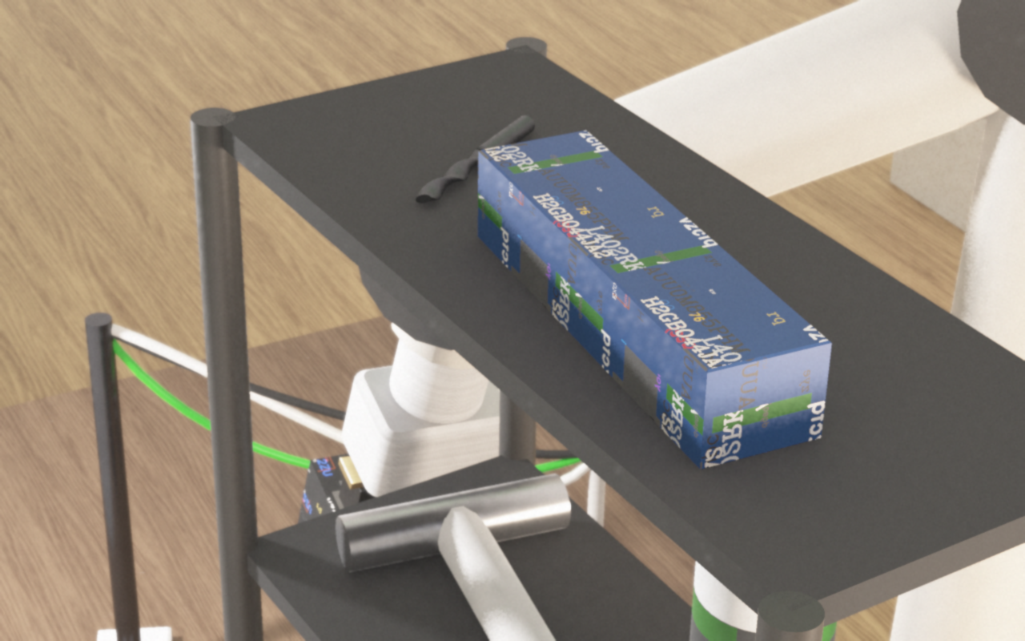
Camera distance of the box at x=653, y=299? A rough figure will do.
In camera coordinates, the box at x=653, y=299 has a depth of 0.7 m.

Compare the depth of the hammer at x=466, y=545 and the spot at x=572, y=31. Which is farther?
Between the hammer at x=466, y=545 and the spot at x=572, y=31, the more distant from the lens is the spot at x=572, y=31.

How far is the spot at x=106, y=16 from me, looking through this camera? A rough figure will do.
The camera sees the spot at x=106, y=16 at a depth of 4.9 m.

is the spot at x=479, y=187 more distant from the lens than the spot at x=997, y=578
no

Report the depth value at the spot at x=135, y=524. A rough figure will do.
Looking through the camera, the spot at x=135, y=524 is about 1.8 m away.

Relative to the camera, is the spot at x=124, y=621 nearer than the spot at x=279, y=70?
yes

